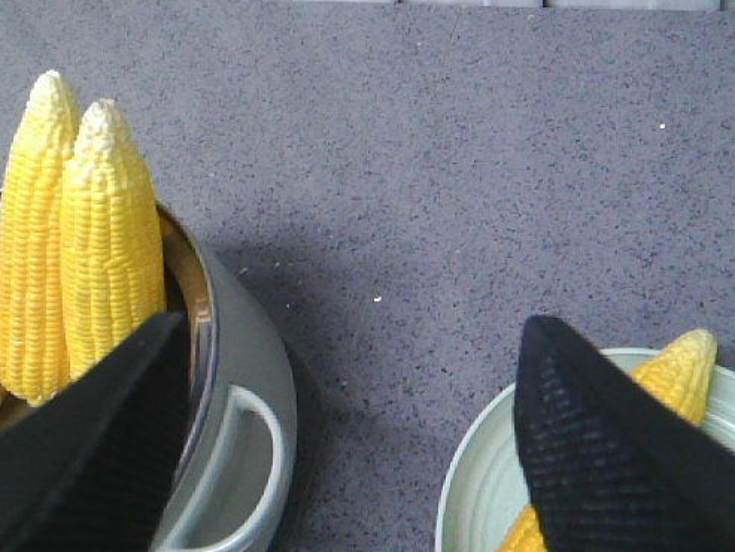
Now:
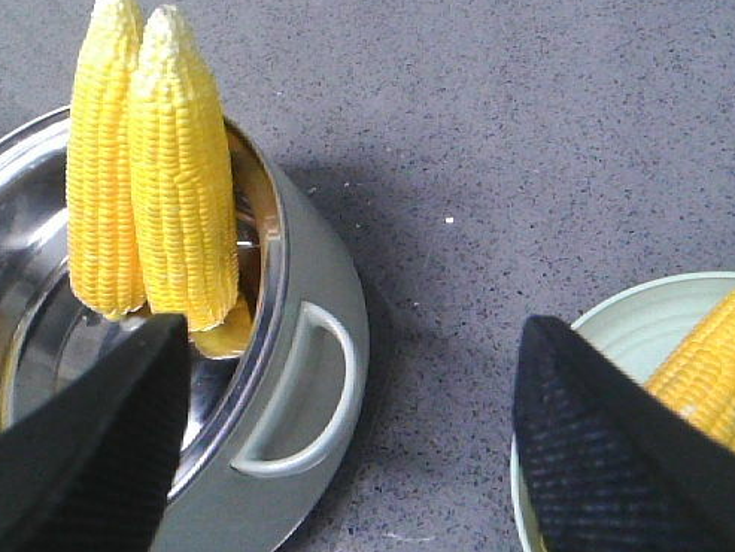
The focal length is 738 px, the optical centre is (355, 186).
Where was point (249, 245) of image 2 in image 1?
hidden
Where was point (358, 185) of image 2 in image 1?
[288, 265]
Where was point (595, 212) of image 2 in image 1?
[513, 291]
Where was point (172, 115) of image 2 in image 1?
[104, 203]
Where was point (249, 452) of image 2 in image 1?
[175, 540]
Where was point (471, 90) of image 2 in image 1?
[397, 174]
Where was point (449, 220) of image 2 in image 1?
[376, 299]
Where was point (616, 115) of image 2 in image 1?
[529, 199]
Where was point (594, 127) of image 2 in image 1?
[509, 210]
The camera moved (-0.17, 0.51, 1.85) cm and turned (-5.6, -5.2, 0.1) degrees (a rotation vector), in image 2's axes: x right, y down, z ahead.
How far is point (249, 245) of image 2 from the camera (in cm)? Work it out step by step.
Match in image 1: hidden, so can't triangulate
Estimated depth ~ 39.1 cm
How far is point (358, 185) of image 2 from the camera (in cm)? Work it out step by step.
Match in image 1: (288, 265)
Lens distortion: small
Without the rotation = (288, 265) rotated by (5.6, 5.2, -0.1) degrees = (355, 192)
Shift in y = 192 - 185 = 7 px, too small to triangulate
Estimated depth ~ 49.9 cm
